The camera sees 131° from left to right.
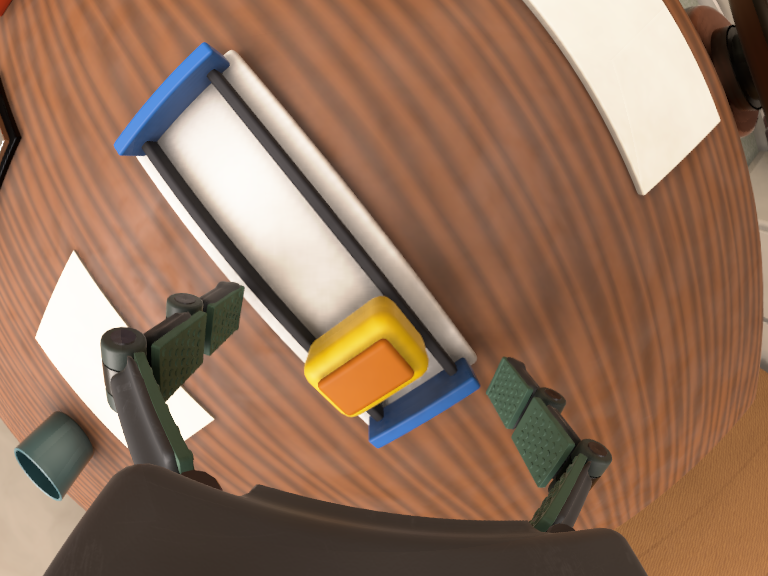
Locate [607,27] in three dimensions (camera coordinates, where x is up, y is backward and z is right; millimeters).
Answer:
(167, -135, 143)

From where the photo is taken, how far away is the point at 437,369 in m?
0.200

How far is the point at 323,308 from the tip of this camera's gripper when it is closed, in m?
0.037

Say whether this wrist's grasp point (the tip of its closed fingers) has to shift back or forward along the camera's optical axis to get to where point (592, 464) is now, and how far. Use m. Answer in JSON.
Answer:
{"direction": "back", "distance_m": 0.075}

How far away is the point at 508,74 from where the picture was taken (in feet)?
0.512

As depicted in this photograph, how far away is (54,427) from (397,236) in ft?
1.236

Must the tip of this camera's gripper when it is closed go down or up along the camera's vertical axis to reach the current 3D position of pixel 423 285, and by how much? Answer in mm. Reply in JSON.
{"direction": "up", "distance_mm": 30}

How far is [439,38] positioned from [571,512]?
220mm

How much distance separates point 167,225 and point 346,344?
13.7 centimetres

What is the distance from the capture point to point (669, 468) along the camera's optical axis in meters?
0.284

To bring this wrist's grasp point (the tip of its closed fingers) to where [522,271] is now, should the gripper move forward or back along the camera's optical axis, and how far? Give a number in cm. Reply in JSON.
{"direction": "forward", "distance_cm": 2.5}

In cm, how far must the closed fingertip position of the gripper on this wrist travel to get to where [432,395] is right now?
5.0

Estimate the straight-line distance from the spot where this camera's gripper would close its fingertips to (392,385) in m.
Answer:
0.028

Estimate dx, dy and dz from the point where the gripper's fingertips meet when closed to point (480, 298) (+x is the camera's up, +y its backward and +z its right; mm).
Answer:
(23, -30, 64)

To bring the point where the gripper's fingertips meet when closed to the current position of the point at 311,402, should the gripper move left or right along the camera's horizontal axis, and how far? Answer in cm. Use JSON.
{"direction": "left", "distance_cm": 4.4}

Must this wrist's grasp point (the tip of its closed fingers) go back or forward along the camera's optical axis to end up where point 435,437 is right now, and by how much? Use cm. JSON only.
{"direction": "forward", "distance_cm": 6.3}

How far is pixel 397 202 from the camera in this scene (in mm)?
178

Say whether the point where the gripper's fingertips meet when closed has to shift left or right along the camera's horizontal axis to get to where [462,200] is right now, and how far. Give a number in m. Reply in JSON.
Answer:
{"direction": "right", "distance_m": 0.049}

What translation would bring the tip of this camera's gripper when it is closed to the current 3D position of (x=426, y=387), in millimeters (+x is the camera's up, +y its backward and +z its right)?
(-31, -27, 31)

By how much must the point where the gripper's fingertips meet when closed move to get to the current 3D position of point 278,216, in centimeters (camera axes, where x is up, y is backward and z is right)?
(6.7, -0.1, -5.0)
